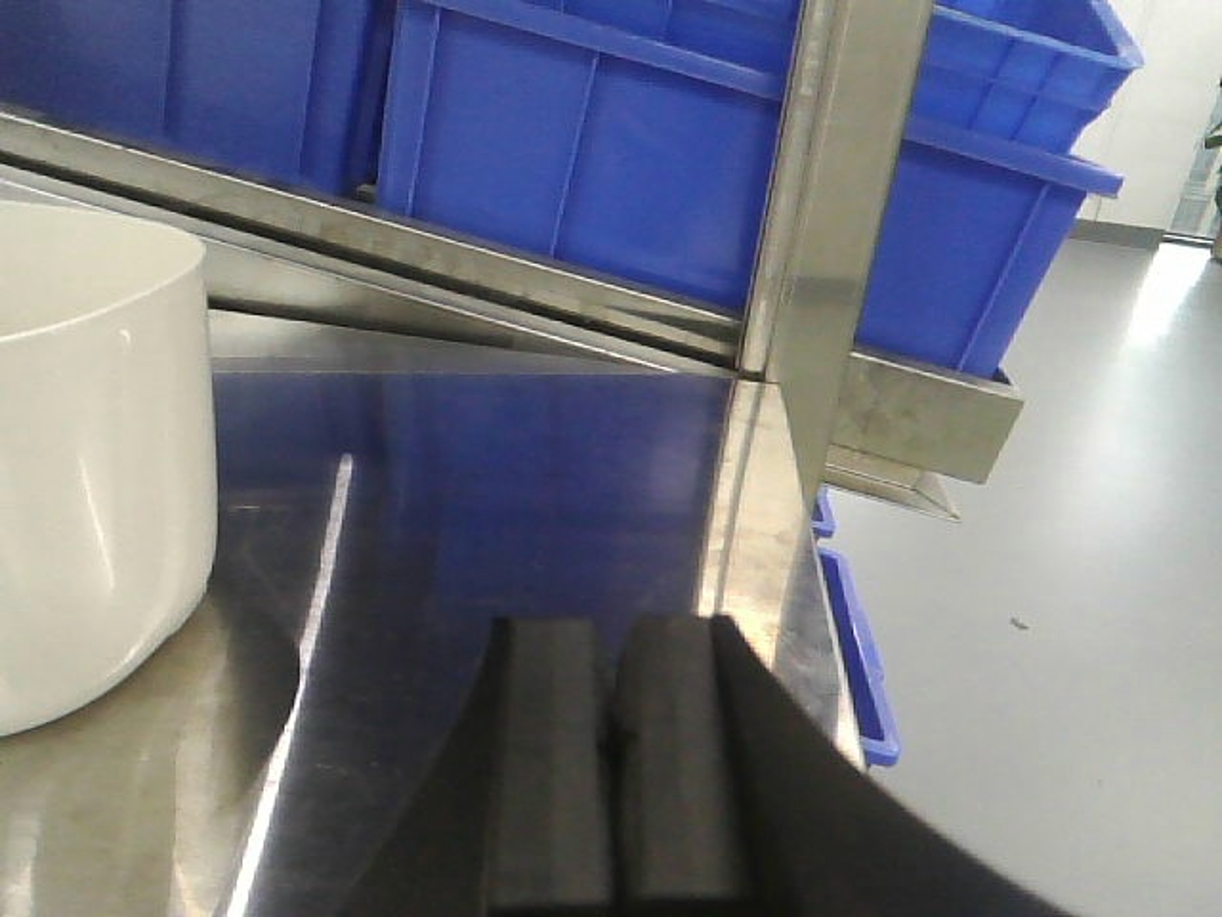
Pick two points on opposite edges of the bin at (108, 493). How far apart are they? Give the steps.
True span ~ 14.3 cm
Endpoints: (108, 214), (108, 690)
Apparent span = 690 - 214 = 476 px
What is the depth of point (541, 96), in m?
0.60
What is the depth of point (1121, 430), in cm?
287.5
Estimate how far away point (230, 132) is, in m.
0.67
